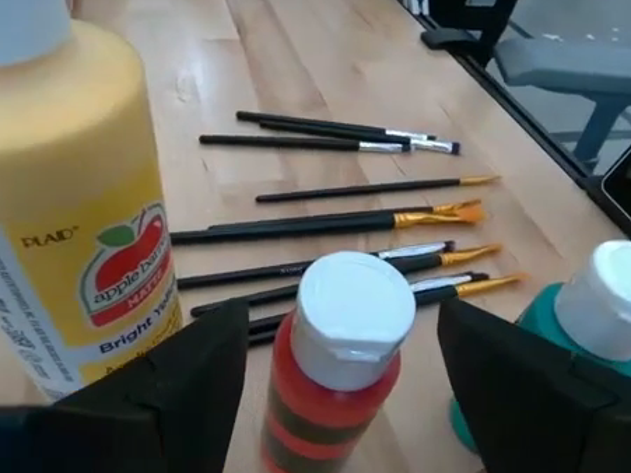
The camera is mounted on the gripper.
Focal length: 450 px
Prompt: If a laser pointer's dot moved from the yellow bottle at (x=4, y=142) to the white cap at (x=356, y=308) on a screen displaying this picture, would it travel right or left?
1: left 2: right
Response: 2

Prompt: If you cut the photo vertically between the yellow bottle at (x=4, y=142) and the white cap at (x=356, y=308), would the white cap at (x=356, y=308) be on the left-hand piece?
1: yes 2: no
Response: 2

